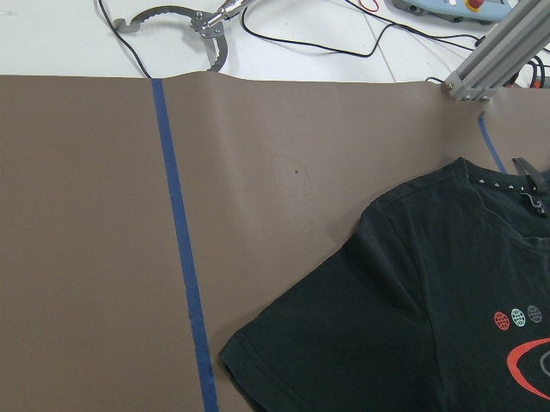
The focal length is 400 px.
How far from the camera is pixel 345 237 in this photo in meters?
0.384

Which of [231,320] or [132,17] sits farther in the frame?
[132,17]

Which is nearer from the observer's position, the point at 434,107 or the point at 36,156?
the point at 36,156

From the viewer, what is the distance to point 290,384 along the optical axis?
0.307 meters

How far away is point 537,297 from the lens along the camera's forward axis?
1.344 ft

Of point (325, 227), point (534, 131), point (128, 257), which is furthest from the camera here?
point (534, 131)

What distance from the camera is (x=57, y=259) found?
296mm

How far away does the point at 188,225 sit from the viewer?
33.9 centimetres

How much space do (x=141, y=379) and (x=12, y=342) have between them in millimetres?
89

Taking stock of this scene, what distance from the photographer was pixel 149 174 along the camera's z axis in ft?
1.141

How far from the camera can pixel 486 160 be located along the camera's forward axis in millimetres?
495

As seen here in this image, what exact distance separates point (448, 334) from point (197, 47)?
0.483 m

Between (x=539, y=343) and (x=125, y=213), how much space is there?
15.83 inches

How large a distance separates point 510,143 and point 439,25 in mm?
388

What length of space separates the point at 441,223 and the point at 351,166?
0.367 ft

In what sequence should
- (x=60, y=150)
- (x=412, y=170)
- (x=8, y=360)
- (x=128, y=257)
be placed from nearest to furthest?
1. (x=8, y=360)
2. (x=128, y=257)
3. (x=60, y=150)
4. (x=412, y=170)

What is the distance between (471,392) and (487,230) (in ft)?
0.577

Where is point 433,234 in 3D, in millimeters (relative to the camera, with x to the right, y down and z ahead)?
(162, 27, 411)

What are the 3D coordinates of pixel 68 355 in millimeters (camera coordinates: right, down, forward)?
(-141, 101, 272)

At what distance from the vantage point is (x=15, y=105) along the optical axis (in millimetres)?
338

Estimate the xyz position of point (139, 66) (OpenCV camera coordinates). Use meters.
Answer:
(-0.179, -0.188, 0.528)

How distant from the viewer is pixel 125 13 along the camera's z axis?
560 mm

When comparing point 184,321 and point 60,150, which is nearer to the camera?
point 184,321
